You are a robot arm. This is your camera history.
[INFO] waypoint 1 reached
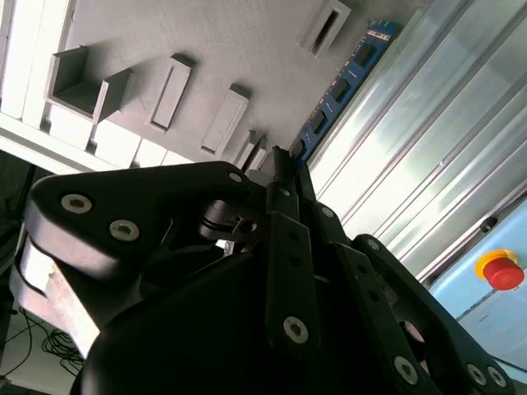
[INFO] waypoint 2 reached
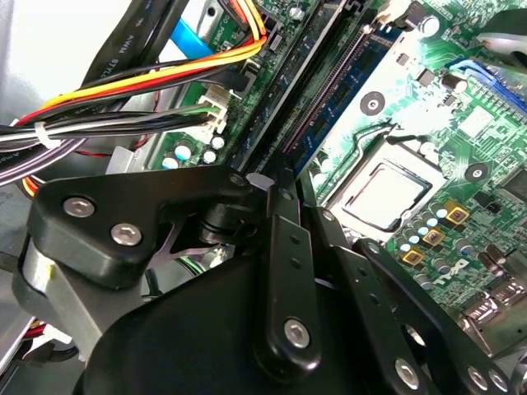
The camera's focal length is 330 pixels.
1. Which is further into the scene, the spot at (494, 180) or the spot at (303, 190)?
spot at (494, 180)
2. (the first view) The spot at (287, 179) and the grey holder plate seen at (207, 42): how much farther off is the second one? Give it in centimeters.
9.1
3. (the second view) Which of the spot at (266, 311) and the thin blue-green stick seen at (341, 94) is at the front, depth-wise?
spot at (266, 311)
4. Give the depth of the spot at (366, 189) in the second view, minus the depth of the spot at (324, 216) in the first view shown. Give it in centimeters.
4.8
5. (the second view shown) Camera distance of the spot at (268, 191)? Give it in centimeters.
12.6
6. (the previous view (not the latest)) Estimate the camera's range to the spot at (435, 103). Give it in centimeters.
25.9
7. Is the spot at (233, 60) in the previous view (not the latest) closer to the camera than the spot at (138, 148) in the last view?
No
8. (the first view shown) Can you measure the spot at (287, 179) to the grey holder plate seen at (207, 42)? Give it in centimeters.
14.6
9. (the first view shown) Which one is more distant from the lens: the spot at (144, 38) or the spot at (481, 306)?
spot at (481, 306)
